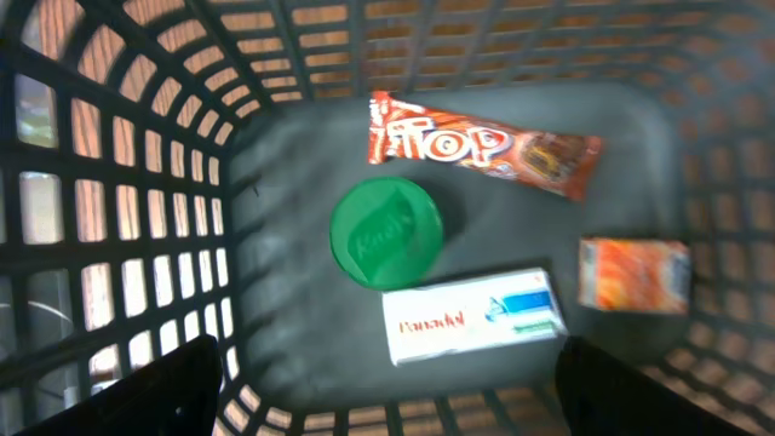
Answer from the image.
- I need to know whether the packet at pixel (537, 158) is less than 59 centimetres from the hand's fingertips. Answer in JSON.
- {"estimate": true}
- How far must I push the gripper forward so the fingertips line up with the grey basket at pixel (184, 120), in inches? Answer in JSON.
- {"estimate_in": 6.4}
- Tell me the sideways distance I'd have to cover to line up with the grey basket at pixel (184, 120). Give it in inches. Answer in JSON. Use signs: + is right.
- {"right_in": -4.8}
